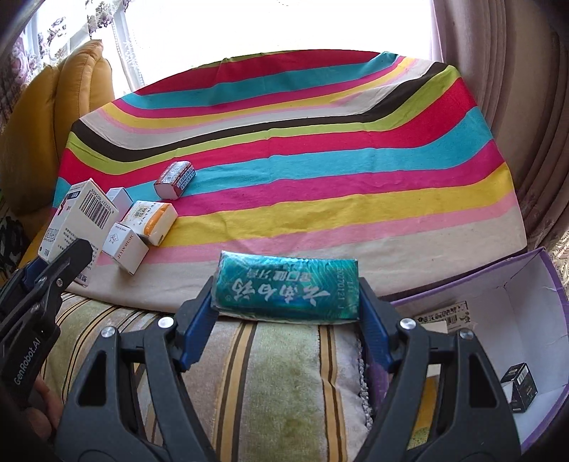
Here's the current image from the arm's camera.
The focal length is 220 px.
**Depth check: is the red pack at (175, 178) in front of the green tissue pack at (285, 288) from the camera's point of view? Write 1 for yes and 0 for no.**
0

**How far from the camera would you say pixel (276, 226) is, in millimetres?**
Approx. 229 millimetres.

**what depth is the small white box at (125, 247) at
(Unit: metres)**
Approx. 0.188 metres.

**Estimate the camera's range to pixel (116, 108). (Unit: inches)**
Approx. 16.2 inches.

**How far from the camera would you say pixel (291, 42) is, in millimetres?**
Approx. 475 millimetres.

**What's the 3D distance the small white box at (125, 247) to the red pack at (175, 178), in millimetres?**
Approx. 120 millimetres.

